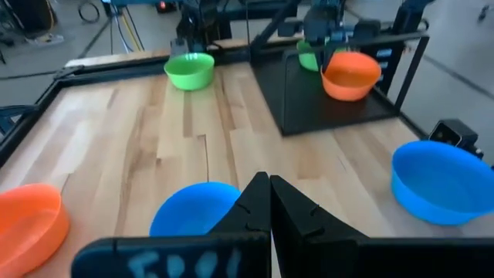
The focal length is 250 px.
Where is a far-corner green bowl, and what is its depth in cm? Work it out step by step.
Position in the image: (187, 66)
Endpoints: (165, 71), (213, 71)
Size in the image = 213 − 165 = 48 px
True size ≈ 11.6 cm
Distance = focal length × true size ÷ size in the image = 250 × 11.6 ÷ 48 = 60.4 cm
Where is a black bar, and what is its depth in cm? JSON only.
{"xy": [424, 41], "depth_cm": 37.7}
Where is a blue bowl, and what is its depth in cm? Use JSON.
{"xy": [441, 178], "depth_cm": 35.6}
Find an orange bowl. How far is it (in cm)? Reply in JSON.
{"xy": [350, 76], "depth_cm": 55.6}
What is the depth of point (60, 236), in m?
0.315
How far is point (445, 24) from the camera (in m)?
2.975
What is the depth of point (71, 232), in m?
0.336
